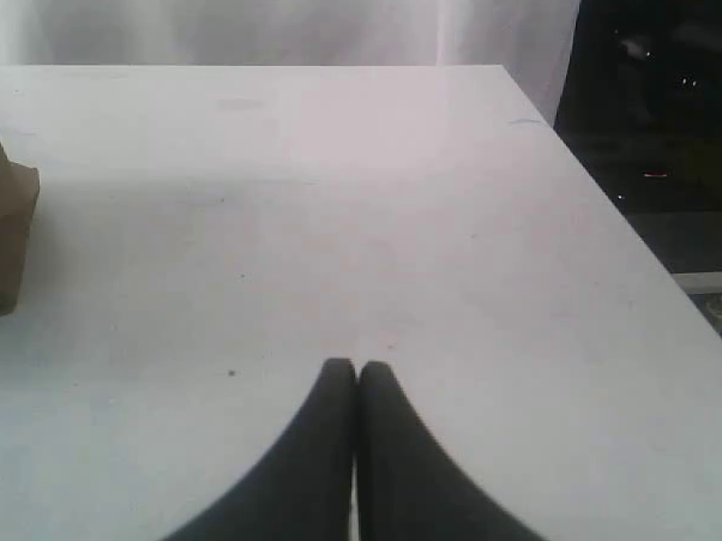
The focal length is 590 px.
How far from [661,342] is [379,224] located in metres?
0.203

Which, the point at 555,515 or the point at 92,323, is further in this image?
the point at 92,323

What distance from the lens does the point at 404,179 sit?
502 mm

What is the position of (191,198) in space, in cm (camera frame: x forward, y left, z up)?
(47.0, 13.5, 5.8)

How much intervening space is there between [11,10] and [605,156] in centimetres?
178.9

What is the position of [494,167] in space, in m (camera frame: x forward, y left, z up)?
(0.520, -0.118, 0.091)

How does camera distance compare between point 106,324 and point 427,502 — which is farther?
point 106,324

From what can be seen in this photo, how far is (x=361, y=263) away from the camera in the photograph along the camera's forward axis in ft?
1.356

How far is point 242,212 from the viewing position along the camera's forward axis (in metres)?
0.457

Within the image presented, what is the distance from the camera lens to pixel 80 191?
47.3 centimetres

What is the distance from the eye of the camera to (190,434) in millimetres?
305

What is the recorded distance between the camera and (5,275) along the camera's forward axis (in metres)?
0.366

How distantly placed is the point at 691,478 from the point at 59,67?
2.324ft

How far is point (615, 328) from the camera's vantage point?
1.217 ft

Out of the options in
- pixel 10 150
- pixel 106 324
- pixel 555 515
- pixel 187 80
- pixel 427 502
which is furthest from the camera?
pixel 187 80

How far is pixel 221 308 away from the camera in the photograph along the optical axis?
1.228 ft

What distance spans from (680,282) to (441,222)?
1.217 meters

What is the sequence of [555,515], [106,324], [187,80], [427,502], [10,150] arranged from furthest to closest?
[187,80], [10,150], [106,324], [555,515], [427,502]

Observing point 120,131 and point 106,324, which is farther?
point 120,131

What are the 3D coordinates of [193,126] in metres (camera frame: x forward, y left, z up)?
(0.567, 0.162, 0.139)

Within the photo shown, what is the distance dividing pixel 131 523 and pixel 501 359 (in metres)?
0.209

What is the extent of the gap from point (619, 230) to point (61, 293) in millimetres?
395

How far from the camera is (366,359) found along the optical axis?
34.5cm
